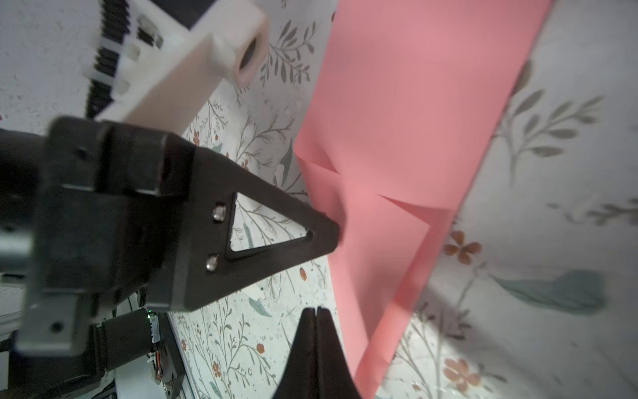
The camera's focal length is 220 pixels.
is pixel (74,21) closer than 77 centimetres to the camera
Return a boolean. true
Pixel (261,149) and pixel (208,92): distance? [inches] 2.6 inches
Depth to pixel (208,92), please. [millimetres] 119 millimetres
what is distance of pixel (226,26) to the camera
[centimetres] 9.9 centimetres
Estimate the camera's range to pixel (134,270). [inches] 3.0 inches
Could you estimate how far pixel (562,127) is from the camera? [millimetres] 74 millimetres
